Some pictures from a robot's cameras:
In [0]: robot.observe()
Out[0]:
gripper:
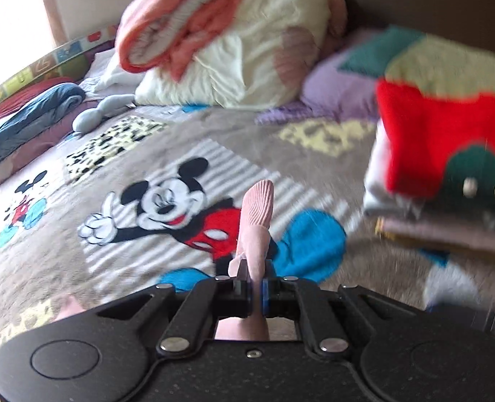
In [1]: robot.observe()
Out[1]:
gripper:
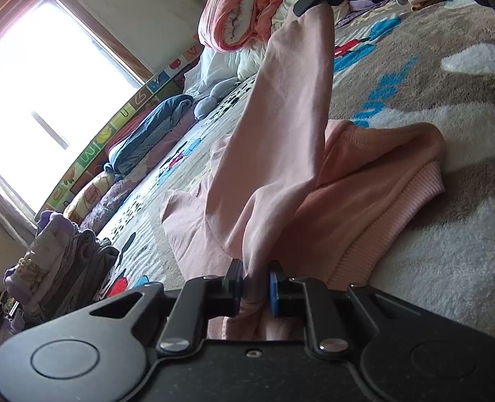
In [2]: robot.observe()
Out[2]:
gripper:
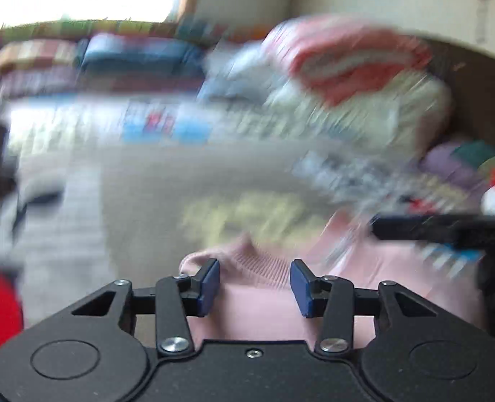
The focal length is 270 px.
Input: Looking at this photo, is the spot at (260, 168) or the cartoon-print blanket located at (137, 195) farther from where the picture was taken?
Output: The spot at (260, 168)
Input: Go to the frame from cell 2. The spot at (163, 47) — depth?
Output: 105.8 centimeters
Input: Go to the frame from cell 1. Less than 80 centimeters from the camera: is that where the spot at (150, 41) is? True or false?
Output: False
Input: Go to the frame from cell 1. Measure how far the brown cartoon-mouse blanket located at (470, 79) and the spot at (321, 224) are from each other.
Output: 17.5 centimeters
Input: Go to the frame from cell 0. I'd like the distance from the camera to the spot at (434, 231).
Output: 22.2 centimeters
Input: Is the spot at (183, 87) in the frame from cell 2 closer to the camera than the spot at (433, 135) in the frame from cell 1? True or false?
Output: False
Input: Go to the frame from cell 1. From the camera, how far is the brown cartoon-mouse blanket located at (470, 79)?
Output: 14.3 centimeters
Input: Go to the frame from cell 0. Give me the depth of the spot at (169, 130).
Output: 59.7 centimeters
